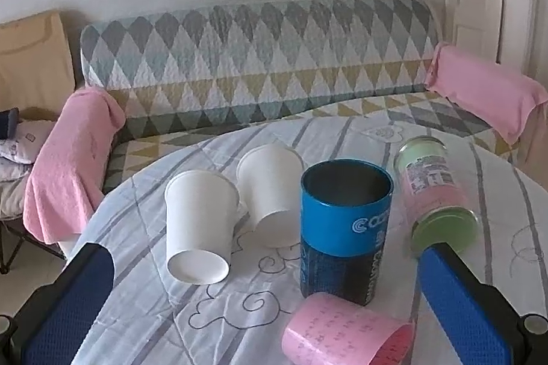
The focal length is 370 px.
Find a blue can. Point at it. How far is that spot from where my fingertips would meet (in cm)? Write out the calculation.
Where the fingertips would meet: pixel (263, 236), depth ≈ 13.1 cm
Blue can: pixel (345, 231), depth ≈ 23.1 cm
Forward = object depth - fingertip depth = 23.1 - 13.1 = 10.0 cm
Right of the fingertips ≈ 5.3 cm
Down from the fingertips ≈ 2.5 cm
Total distance = √(forward² + right² + down²) = √(10.0² + 5.3² + 2.5²) = 11.6 cm
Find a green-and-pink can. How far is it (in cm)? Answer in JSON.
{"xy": [435, 195], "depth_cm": 30.2}
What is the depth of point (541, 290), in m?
0.25
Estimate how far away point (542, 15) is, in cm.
200.5
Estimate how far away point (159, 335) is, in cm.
25.4
